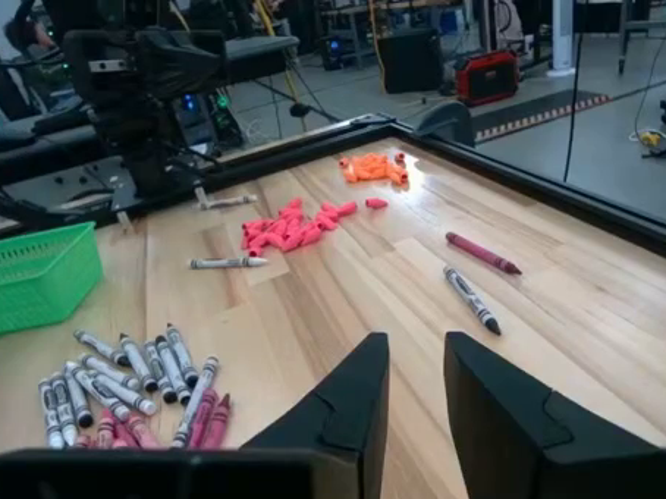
When the wrist drifts right in the image from above the pink-maroon crayon at pixel column 455, row 239, is it going away from or toward the pink crayon at pixel column 210, row 396?
away from

If this photo were printed and then turned round through a full circle, which side would the grey-white crayon at pixel column 210, row 366 be on, right or left?
left

Suppose someone mistakenly exchanged the positions of the grey-white crayon at pixel column 210, row 366 and the pink-maroon crayon at pixel column 455, row 239. Would the grey-white crayon at pixel column 210, row 366 end up on the left or right of the pink-maroon crayon at pixel column 455, row 239 from this camera's view?
right

